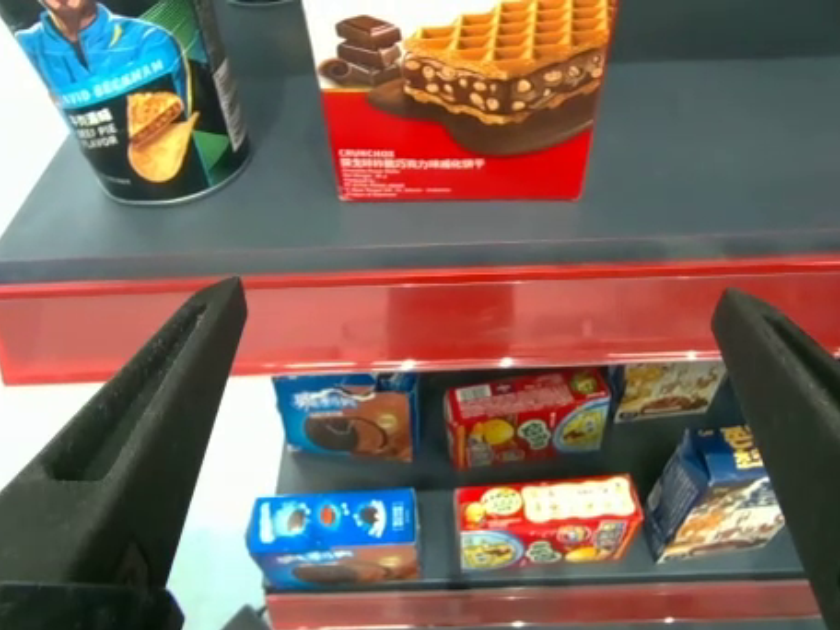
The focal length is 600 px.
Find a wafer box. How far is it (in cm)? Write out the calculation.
Pixel: (461, 80)
Opposite edges: (323, 100), (595, 100)
Size in the image = 595 - 323 = 272 px
Real size ≈ 9.0 cm
Depth = focal length × real size / size in the image = 600 × 9.0 / 272 = 19.9 cm
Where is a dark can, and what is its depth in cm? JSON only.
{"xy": [126, 56], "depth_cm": 18.7}
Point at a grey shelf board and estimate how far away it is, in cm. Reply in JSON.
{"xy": [809, 128], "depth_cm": 26.3}
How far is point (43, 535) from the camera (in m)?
0.07
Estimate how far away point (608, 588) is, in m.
0.49
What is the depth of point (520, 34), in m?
0.18
